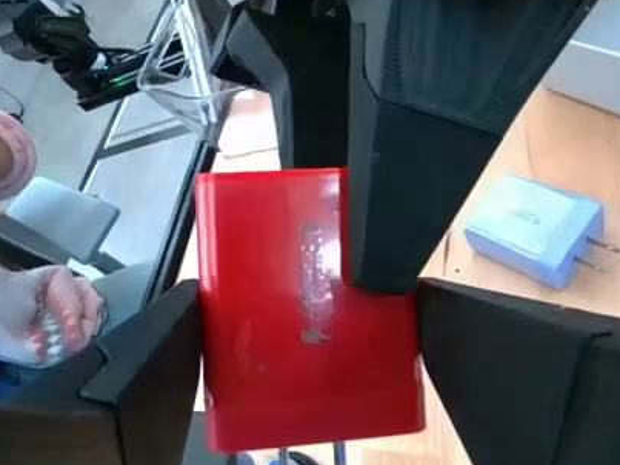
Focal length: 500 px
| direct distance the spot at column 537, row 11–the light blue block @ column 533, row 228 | 0.210 m |
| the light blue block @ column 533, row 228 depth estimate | 0.278 m |
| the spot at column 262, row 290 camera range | 0.099 m |
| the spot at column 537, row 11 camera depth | 0.087 m |
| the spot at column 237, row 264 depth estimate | 0.098 m |
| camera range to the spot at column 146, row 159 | 2.230 m |
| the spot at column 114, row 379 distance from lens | 0.062 m |
